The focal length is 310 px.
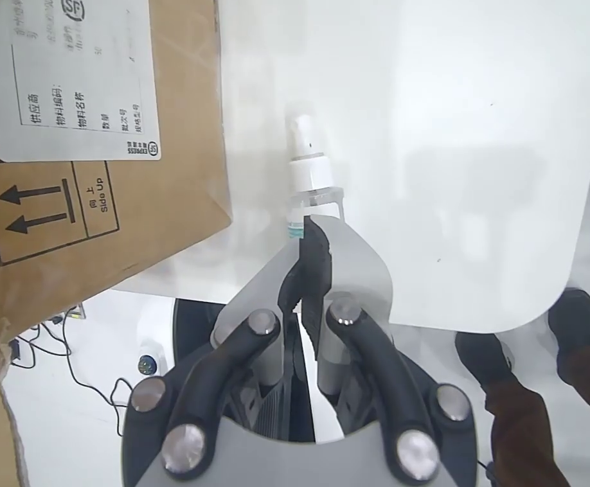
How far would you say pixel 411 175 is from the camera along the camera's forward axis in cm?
19.3

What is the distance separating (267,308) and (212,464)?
4.0 centimetres

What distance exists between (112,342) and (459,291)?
1384 millimetres

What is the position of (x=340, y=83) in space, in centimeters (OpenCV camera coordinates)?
(2.7, -10.0, 19.0)

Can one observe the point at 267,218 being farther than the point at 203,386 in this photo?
Yes

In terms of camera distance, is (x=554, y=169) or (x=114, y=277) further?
(x=554, y=169)

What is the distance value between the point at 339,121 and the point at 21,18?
6.11 inches

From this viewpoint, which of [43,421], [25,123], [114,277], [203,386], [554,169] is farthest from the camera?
[43,421]

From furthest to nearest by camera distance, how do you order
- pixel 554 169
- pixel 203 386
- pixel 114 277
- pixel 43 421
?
pixel 43 421, pixel 554 169, pixel 114 277, pixel 203 386

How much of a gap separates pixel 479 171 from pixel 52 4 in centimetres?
21.5

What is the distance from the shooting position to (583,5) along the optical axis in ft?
0.457

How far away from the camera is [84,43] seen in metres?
0.117

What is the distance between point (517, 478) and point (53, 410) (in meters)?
1.932

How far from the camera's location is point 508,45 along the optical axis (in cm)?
15.6

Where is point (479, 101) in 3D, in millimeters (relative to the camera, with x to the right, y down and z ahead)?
(105, -82, 169)

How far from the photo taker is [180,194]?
0.587 ft

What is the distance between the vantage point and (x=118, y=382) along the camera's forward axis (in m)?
1.297

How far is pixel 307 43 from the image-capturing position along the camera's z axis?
0.188 m

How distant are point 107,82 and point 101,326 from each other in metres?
1.357

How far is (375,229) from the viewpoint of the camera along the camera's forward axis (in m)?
0.211

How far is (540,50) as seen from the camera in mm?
152

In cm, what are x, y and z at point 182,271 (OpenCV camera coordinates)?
(-10.0, 2.5, 27.2)

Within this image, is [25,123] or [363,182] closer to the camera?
[25,123]
